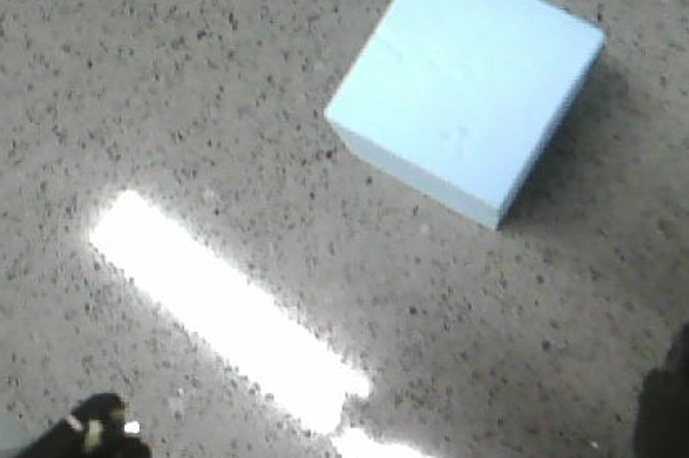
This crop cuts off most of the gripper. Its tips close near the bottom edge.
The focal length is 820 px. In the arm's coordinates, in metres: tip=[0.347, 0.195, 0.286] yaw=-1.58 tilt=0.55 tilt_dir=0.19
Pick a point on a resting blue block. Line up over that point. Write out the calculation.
Resting blue block: at (452, 100)
Going straight down, the gripper lands at: (444, 400)
Offset right in the picture ≈ 0.008 m
Offset up in the picture ≈ 0.086 m
Picture right, in the arm's axes = (cos(yaw), sin(yaw)) = (cos(-1.58), sin(-1.58)) = (-0.009, -1.000)
Picture up, in the arm's axes = (-sin(yaw), cos(yaw)) = (1.000, -0.009)
Move = offset right * picture right + offset up * picture up = 0.008 * (-0.009, -1.000) + 0.086 * (1.000, -0.009) = (0.086, -0.009) m
New position = tip + move = (0.347, 0.195) + (0.086, -0.009) = (0.433, 0.186) m
Distance to move = sqrt(0.086^2 + (-0.009)^2) = 0.086 m
Lined up before moving (within 0.02 m)? 0.086 >= 0.02, so no
